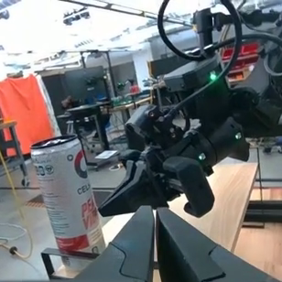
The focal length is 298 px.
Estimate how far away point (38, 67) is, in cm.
538.2
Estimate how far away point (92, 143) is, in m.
4.971
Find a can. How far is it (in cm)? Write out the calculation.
Location: (64, 198)
Edge pixels: (45, 203), (93, 191)
Size in the image = √((93 - 45)² + (203 - 191)²) = 49 px
Actual size ≈ 5.6 cm
Depth = focal length · actual size / size in the image = 298 · 5.6 / 49 = 34.1 cm
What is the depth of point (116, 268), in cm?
6.2
